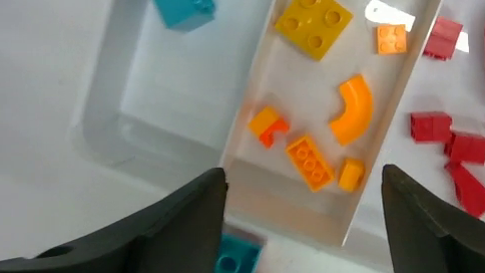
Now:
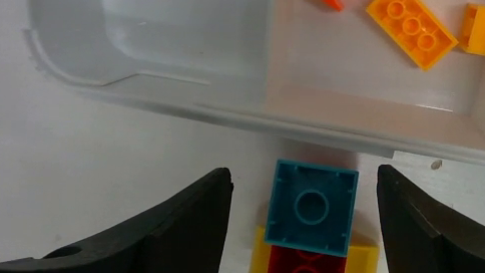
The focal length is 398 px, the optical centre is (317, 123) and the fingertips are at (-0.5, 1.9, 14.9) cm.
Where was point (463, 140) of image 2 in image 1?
[327, 239]
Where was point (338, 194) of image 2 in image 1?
[245, 260]
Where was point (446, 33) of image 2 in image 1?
[328, 172]
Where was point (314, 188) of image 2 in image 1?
[230, 255]
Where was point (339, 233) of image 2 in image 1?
out of view
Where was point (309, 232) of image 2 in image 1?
out of view
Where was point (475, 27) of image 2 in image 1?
[344, 172]
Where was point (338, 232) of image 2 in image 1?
out of view
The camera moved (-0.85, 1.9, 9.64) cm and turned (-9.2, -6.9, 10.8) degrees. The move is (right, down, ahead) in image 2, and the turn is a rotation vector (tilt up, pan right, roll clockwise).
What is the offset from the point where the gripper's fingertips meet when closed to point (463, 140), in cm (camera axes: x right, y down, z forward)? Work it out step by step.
Match in image 1: (327, 239)
Lens distortion: small
Corrected for the turn = (327, 239) rotated by (9.2, 6.9, -10.8) degrees = (389, 165)
Parallax in x = 389 - 463 = -74 px
Pixels from centre = 389 - 317 = 72 px
Depth = (focal length * move right - pixels from centre * move ahead) / parallax = (398 * (-0.85) - 72 * 9.64) / (-74) = (-338.3 - 694.08) / (-74) = -1032.38 / (-74) = 14.0 cm
Right of the camera = (x - centre x) * depth / focal length = (463 - 317) * 14.0 / 398 = 5.1 cm
Down from the camera = (y - centre y) * depth / focal length = (140 - 123) * 14.0 / 398 = 0.6 cm
Offset = (right, down, depth) - fingertips = (5.1, 0.6, 14.0) - (-0.5, 1.9, 14.9) = (5.6, -1.3, -0.9) cm
Between the fingers? no
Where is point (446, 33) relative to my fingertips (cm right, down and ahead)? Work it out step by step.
Match in image 1: (328, 172)
Lens distortion: small
Corrected for the turn = (328, 172) rotated by (9.2, 6.9, -10.8) degrees = (379, 101)
Parallax in y = 101 - 33 = 68 px
Pixels from centre = 101 - 123 = -22 px
Depth = (focal length * move down - pixels from centre * move ahead) / parallax = (398 * 1.9 - (-22) * 9.64) / 68 = (756.2 - (-212.08)) / 68 = 968.28 / 68 = 14.2 cm
Right of the camera = (x - centre x) * depth / focal length = (446 - 317) * 14.2 / 398 = 4.6 cm
Down from the camera = (y - centre y) * depth / focal length = (33 - 123) * 14.2 / 398 = -3.2 cm
Offset = (right, down, depth) - fingertips = (4.6, -3.2, 14.2) - (-0.5, 1.9, 14.9) = (5.1, -5.1, -0.7) cm
Between the fingers? no
